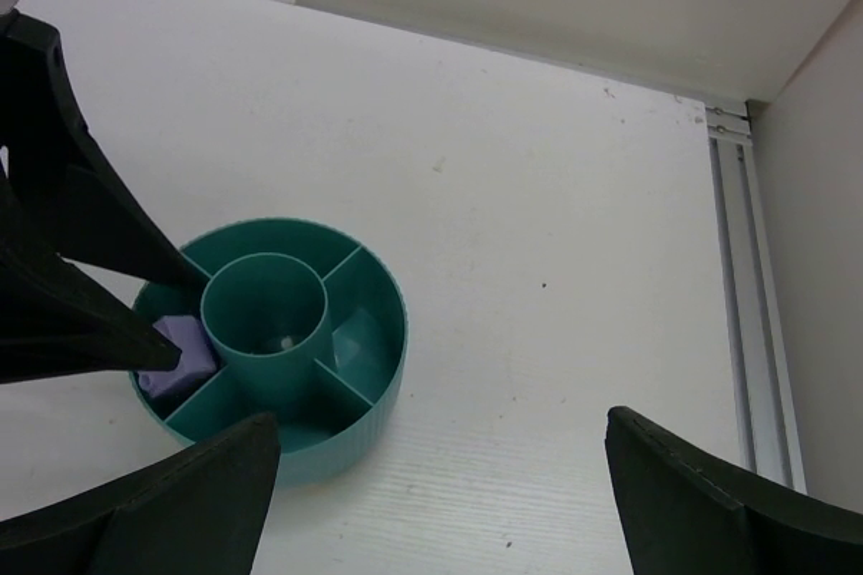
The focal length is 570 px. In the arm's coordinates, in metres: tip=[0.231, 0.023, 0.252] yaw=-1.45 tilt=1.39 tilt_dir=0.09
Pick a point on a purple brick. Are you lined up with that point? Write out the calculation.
Purple brick: pixel (182, 330)
Going straight down, the gripper lands at: (400, 563)
Error right in the picture: about -0.122 m
Error up in the picture: about 0.096 m
Picture right, in the arm's axes = (cos(yaw), sin(yaw)) = (cos(-1.45), sin(-1.45)) = (0.121, -0.993)
Picture up, in the arm's axes = (-sin(yaw), cos(yaw)) = (0.993, 0.121)
Move = error right * picture right + error up * picture up = -0.122 * (0.121, -0.993) + 0.096 * (0.993, 0.121) = (0.081, 0.133) m
Target = tip + move = (0.231, 0.023) + (0.081, 0.133) = (0.312, 0.156) m
Distance to move = sqrt(0.081^2 + 0.133^2) = 0.156 m
Lined up (within 0.02 m)? 0.156 >= 0.02, so no
